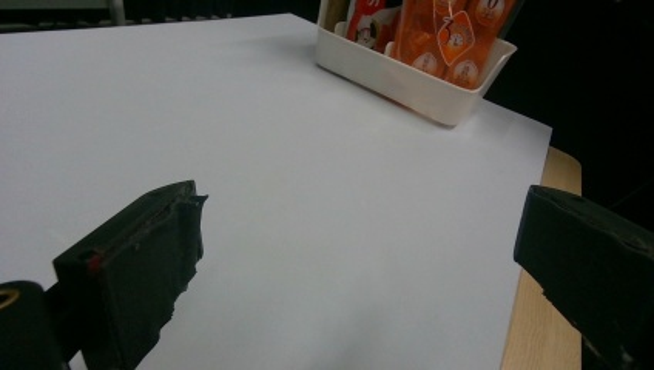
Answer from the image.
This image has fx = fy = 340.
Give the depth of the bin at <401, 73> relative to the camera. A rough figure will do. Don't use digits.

fifteen inches

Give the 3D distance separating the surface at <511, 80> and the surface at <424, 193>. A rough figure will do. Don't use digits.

fifteen inches

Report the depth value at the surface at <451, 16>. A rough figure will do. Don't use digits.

fourteen inches

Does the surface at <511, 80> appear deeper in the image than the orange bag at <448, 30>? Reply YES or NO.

YES

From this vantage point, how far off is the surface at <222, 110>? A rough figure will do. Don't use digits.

twelve inches

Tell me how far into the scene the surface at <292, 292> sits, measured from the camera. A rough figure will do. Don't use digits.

seven inches

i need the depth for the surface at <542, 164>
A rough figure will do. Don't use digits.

fifteen inches

